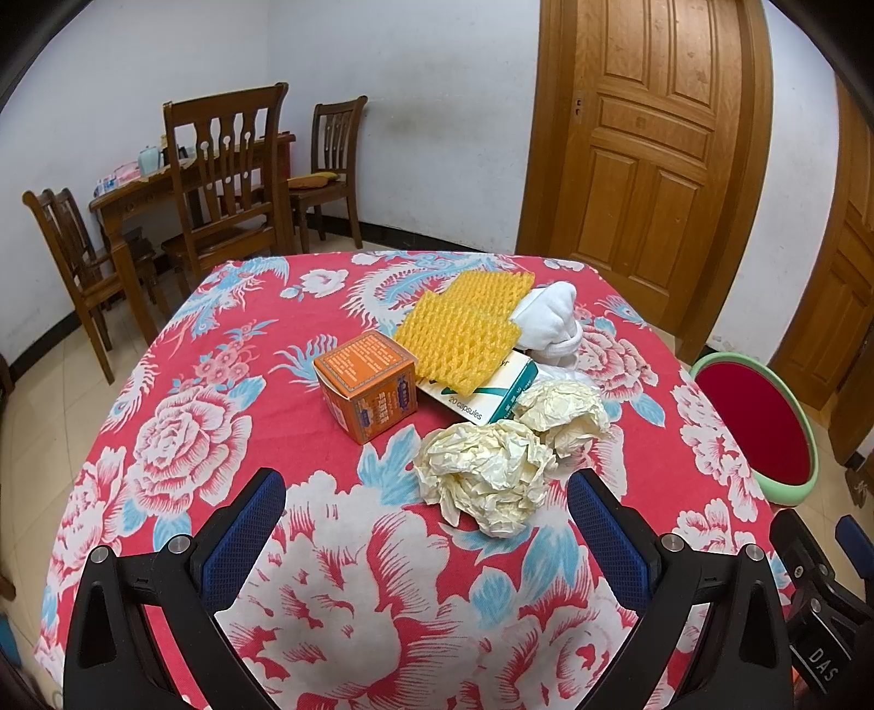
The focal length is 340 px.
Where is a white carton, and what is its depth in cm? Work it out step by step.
Pixel: (492, 400)
Edge pixels: (445, 405), (536, 376)
Apparent span = √((536 − 445)² + (405 − 376)²) = 96 px
Physical span ≈ 5.7 cm
Depth = focal length × physical span / apparent span = 340 × 5.7 / 96 = 20.2 cm
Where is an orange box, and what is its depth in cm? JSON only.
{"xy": [368, 376], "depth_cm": 19.0}
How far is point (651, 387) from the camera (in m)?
0.261
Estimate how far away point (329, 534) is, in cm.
16.2
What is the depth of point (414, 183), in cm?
156.6
